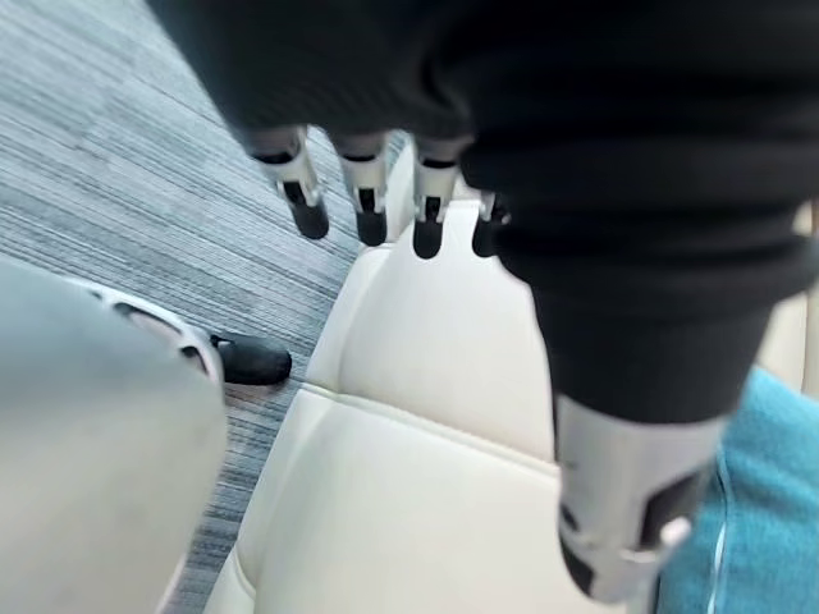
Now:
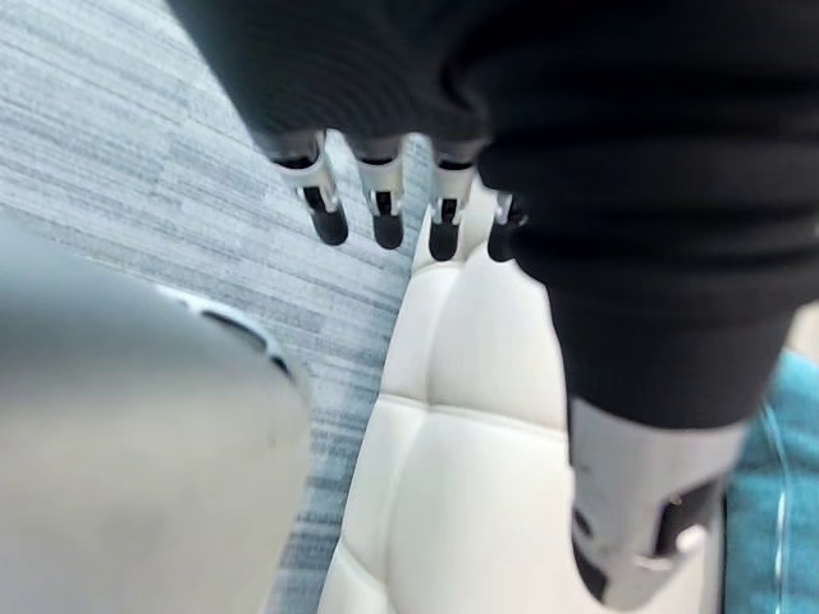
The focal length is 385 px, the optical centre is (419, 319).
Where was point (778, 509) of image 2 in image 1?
[716, 546]
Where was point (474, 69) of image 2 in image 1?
on the gripper
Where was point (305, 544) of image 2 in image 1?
[209, 541]
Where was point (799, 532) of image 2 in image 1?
[737, 577]
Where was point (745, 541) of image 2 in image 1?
[675, 585]
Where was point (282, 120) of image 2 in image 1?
on the gripper
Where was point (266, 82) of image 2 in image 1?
on the gripper
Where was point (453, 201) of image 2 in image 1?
moved
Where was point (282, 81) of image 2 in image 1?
on the gripper
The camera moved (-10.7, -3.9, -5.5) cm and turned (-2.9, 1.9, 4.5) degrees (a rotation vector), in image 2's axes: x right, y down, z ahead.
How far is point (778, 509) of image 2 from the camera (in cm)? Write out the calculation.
Match in image 1: (716, 546)
Lens distortion: small
Corrected for the turn = (716, 546) rotated by (2.9, -1.9, -4.5) degrees = (704, 493)
Shift in x = 704 - 778 = -74 px
Pixels from centre = 704 - 419 = 285 px
Depth = (focal length · move right - pixels from centre · move ahead) / shift = (385 · (-10.7) - 285 · (-5.5)) / (-74) = (-4119.5 - (-1567.5)) / (-74) = -2552 / (-74) = 34.5 cm
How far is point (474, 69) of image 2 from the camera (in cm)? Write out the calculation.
Match in image 1: it moves with the camera, so can't triangulate
Depth ≈ 4.9 cm
